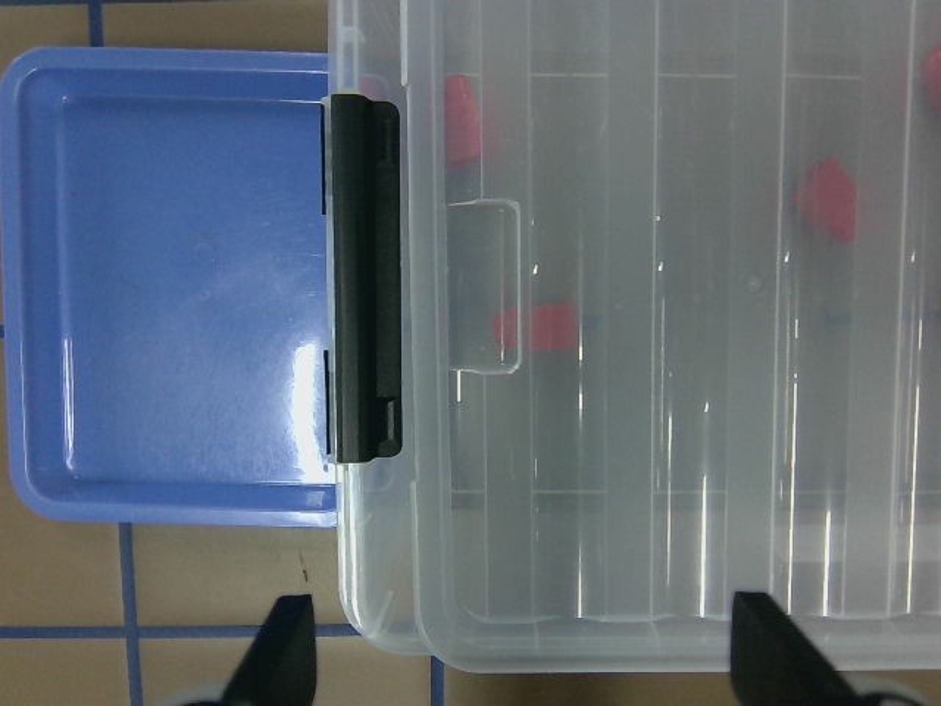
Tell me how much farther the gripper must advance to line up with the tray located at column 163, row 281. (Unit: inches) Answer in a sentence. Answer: The tray located at column 163, row 281 lies ahead of the gripper tips, along the gripper axis, by 13.9 in.
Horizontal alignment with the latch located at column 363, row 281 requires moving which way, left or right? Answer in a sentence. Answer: To bring the tool in line with the latch located at column 363, row 281, nudge it left.
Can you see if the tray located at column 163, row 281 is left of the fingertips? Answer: yes
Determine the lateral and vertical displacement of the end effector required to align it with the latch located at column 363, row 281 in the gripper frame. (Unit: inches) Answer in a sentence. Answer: In the gripper frame, pointing the fingers straight at the latch located at column 363, row 281 calls for a shift of 2.6 in left and 3.0 in up.
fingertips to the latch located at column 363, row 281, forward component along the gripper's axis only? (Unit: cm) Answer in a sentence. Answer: The latch located at column 363, row 281 lies ahead of the gripper tips, along the gripper axis, by 18.1 cm.
